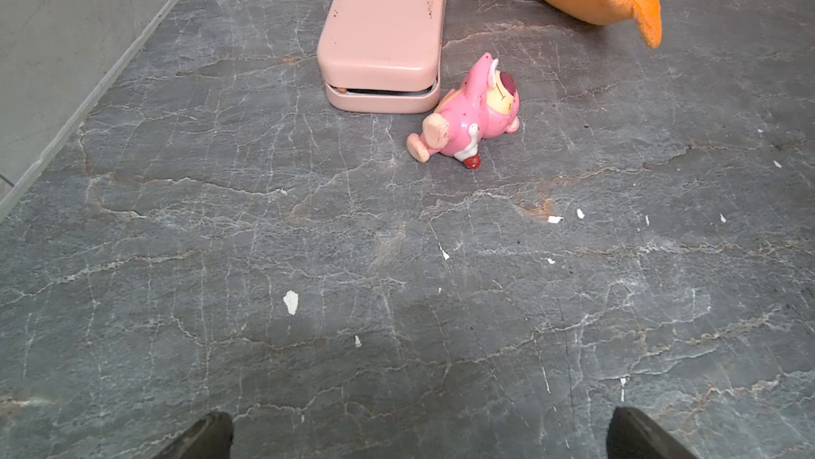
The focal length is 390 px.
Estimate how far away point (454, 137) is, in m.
0.191
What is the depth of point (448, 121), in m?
0.188
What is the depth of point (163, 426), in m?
0.142
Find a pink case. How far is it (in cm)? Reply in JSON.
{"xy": [378, 53], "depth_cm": 20.9}
